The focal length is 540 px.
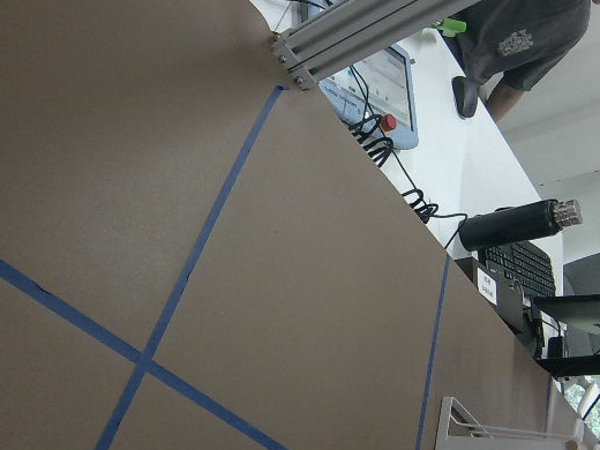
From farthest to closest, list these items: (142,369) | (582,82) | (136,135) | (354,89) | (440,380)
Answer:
(582,82) → (354,89) → (440,380) → (136,135) → (142,369)

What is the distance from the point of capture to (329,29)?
22.25 inches

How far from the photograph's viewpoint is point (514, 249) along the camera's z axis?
1.291 metres

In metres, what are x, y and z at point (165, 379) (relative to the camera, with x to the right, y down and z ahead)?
(-0.105, 0.121, 0.420)

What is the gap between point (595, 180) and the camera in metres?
2.194

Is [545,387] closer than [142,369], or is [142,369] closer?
[142,369]

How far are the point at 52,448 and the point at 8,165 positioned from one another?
191 millimetres

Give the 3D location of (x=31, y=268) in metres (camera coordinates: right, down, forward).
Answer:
(-0.182, 0.029, 0.361)

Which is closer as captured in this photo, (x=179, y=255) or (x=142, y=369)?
(x=142, y=369)

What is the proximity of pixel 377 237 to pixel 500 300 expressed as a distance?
0.471 meters

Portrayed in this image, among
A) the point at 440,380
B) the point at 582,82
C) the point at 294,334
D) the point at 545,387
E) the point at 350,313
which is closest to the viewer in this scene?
the point at 294,334

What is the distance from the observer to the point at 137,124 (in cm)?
45.3

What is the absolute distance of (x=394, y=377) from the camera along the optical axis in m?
0.658

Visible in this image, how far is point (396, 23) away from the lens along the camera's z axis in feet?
1.773

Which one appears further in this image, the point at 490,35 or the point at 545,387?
the point at 490,35

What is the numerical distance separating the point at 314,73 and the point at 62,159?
32.0cm

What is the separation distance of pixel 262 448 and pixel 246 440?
0.021 meters

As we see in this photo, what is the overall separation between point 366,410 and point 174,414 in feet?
0.846

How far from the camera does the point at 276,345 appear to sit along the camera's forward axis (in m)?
0.520

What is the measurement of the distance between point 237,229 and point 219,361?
12.5 cm

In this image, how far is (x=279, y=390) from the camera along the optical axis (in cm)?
51.1

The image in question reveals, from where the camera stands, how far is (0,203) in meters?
0.355

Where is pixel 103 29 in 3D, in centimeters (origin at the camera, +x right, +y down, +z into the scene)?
(-16.6, -16.5, 44.7)
